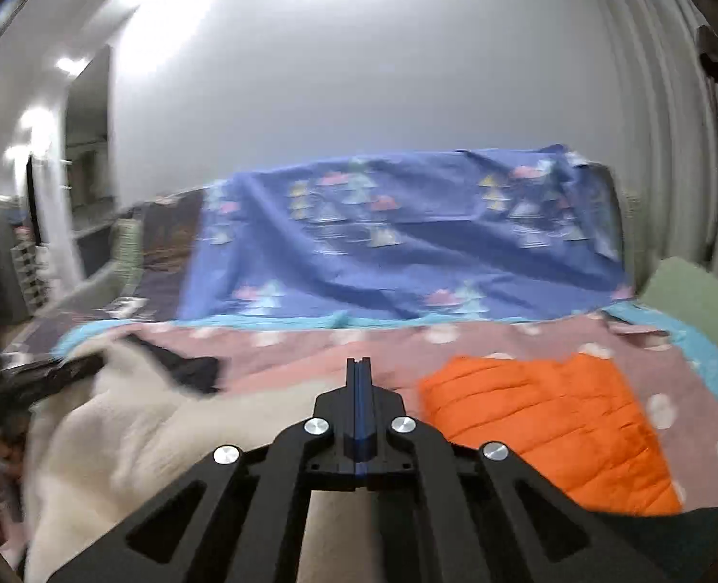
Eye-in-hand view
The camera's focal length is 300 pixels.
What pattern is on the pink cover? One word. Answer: Dots
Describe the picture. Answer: A black gripper points toward a couch or bed draped with blue and pink covers, with a cream fabric, an orange quilted item and dark cloth lying on it.
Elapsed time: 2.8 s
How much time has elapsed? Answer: 2.8 seconds have elapsed.
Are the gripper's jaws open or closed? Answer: Closed
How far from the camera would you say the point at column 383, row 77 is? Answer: About 0.908 metres.
